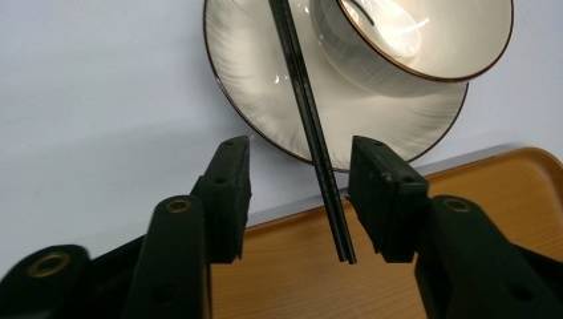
<question>Where along the depth axis is the bowl at pixel (x=426, y=60), counting from the camera? Reply in plain English.</question>
<answer>7.4 inches, roughly.</answer>
<question>Tell me the distance from the viewpoint to point (x=96, y=104). Reply in plain English.</question>
<answer>Around 6.7 inches.</answer>
<question>Depth of the plate at pixel (x=254, y=100) from the viewer? Reply in plain English.</question>
<answer>Depth: 7.1 inches.</answer>
<question>For this image, determine the depth of the wooden tray at pixel (x=292, y=279). Reply in plain English.</question>
<answer>Its depth is about 6.9 inches.</answer>
<question>From the camera's point of view, which is nearer: point (x=345, y=110) or point (x=509, y=106)? Reply in plain English.</question>
<answer>Point (x=345, y=110) is closest.</answer>
<question>What's nearer the camera in this picture, point (x=331, y=267) or point (x=480, y=215)? Reply in plain English.</question>
<answer>Point (x=480, y=215) is the nearer one.</answer>
<question>Now find how far the plate at pixel (x=254, y=100) is from the wooden tray at pixel (x=292, y=279). Reply in plain English.</question>
<answer>Estimated: 4.4 inches.</answer>
<question>How far away from the viewer does point (x=197, y=44) sit? Reply in plain English.</question>
<answer>Somewhere near 7.5 inches.</answer>
